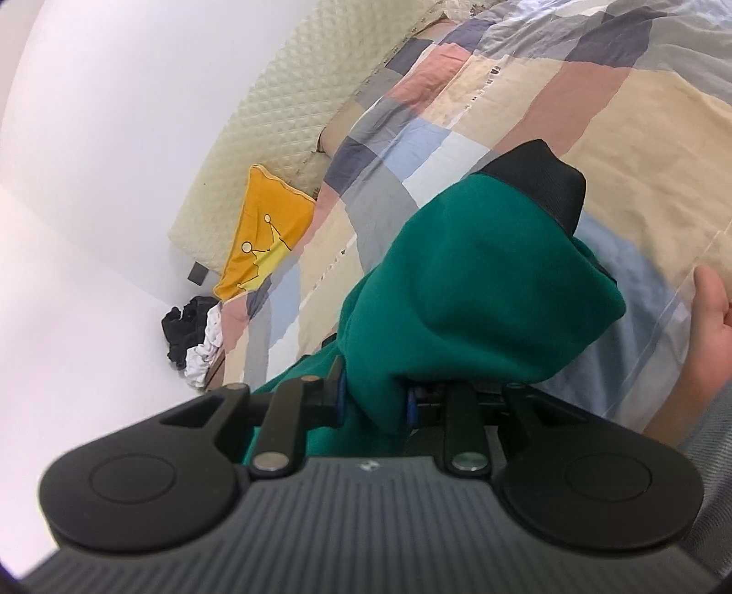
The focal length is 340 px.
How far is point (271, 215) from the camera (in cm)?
122.2
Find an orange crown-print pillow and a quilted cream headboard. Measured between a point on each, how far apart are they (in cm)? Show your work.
Orange crown-print pillow: pixel (265, 238), depth ≈ 124.6 cm
Quilted cream headboard: pixel (293, 119), depth ≈ 117.5 cm
Gap across the image ≈ 47.2 cm
Depth gap = 124.6 - 117.5 = 7.1 cm
Distance = sqrt(gap across the image^2 + depth gap^2) = sqrt(47.2^2 + 7.1^2) = 47.7 cm
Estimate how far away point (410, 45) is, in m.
0.991
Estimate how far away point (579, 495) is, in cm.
4.1
